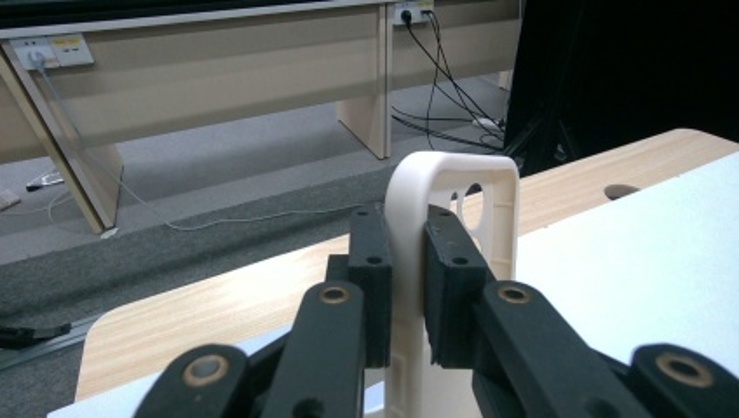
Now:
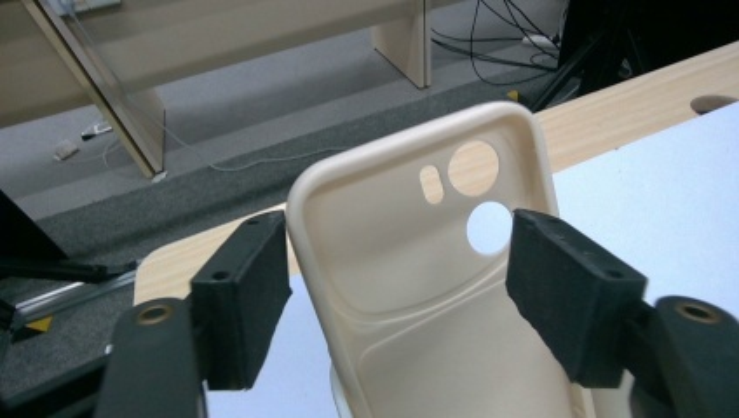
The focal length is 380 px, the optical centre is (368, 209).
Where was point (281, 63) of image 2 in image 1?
[248, 128]
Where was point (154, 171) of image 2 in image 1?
[104, 227]
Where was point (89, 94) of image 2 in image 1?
[45, 146]
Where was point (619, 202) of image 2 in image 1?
[548, 273]
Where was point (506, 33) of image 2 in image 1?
[458, 115]
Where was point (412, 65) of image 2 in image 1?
[373, 137]
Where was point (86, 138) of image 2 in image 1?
[31, 189]
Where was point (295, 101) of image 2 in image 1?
[259, 165]
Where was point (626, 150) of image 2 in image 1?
[553, 228]
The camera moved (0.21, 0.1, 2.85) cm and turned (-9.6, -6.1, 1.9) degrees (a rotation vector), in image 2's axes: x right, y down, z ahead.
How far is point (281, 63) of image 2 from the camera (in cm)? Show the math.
In image 1: (248, 128)
Lens distortion: small
With the camera's turn undone = (248, 128) rotated by (9.6, 6.1, -1.9) degrees = (283, 65)
Shift in x = 283 − 281 = 2 px, too small to triangulate
Depth by eye ≈ 219.2 cm
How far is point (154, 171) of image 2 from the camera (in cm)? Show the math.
In image 1: (104, 227)
Lens distortion: small
With the camera's turn undone = (104, 227) rotated by (9.6, 6.1, -1.9) degrees = (159, 172)
Shift in x = 159 − 154 = 5 px, too small to triangulate
Depth by eye ≈ 155.2 cm
